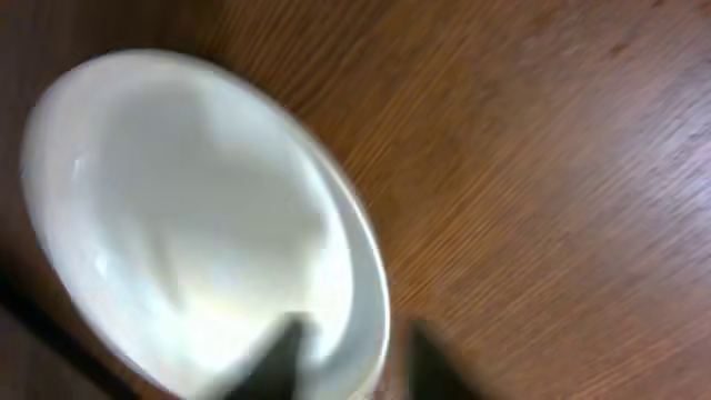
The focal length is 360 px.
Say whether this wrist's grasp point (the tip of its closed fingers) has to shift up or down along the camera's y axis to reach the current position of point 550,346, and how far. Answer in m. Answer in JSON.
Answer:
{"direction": "down", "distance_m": 0.038}

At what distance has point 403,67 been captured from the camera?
15.6 centimetres

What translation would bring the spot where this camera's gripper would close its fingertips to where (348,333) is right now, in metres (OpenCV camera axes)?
(-0.002, 0.041, 0.107)

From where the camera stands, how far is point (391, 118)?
0.163 m

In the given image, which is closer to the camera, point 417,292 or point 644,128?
point 644,128

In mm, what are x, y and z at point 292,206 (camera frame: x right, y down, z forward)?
(-31, 4, 189)

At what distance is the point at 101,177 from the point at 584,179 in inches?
9.90

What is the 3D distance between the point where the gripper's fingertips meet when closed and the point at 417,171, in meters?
0.091

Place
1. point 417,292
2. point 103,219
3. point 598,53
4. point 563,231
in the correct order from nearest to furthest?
point 598,53
point 563,231
point 417,292
point 103,219

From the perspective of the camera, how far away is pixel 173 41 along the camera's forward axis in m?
0.178

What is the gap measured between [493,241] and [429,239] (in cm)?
3.0

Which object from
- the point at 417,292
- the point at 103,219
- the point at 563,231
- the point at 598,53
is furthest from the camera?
the point at 103,219

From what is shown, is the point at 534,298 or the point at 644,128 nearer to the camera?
the point at 644,128

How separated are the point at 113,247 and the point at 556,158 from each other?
0.246 meters

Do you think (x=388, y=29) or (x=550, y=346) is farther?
(x=550, y=346)

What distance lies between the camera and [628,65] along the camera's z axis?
136mm

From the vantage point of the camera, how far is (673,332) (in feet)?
0.525

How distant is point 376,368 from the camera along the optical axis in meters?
0.204

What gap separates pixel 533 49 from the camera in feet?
0.466

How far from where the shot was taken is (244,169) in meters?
0.187

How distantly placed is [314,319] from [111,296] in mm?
131

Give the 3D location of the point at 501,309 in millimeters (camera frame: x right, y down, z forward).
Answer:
(73, 54, 176)

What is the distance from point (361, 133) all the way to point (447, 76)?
0.147ft

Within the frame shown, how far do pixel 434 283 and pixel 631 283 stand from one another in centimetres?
8.6

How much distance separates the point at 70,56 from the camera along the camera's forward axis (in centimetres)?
19.6

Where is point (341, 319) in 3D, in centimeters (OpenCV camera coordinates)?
(-0.6, 6.7, 20.0)

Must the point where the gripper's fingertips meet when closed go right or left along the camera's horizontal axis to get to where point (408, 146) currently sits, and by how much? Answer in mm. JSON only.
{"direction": "right", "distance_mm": 26}
